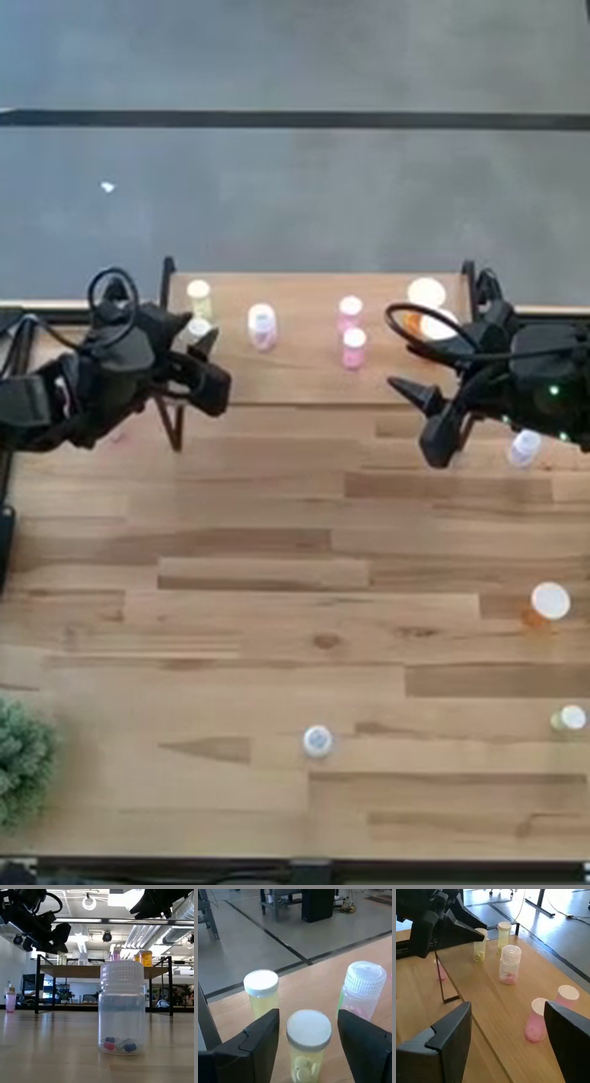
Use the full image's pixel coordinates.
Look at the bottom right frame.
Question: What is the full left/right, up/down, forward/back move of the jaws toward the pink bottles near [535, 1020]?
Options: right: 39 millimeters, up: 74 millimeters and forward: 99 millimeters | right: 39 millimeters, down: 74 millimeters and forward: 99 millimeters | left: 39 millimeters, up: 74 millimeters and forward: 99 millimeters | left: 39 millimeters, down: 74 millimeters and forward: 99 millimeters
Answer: right: 39 millimeters, down: 74 millimeters and forward: 99 millimeters

